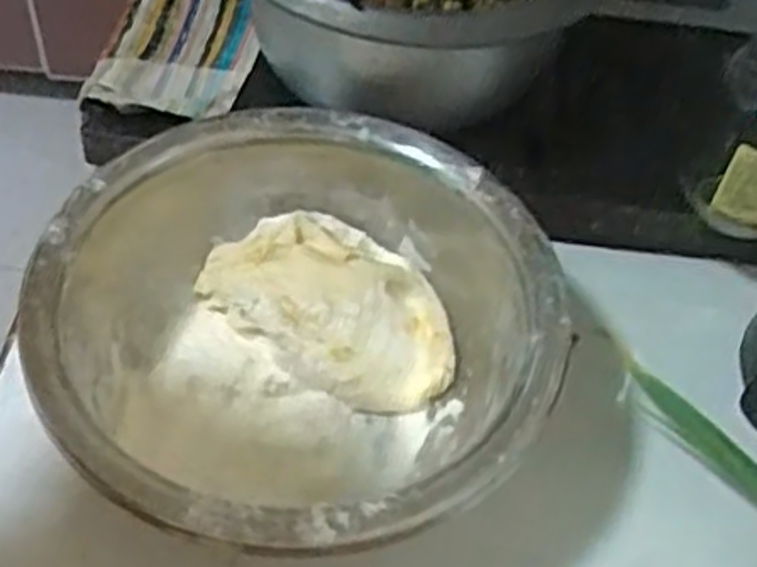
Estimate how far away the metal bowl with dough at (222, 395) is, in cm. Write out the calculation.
Opposite edges: (16, 330), (571, 330)
True size ≈ 30.4 cm
Size in pixels = 571 − 16 = 555 px
Focal length ≈ 980 px
Distance = focal length × true size / size in pixels = 980 × 30.4 / 555 = 53.7 cm
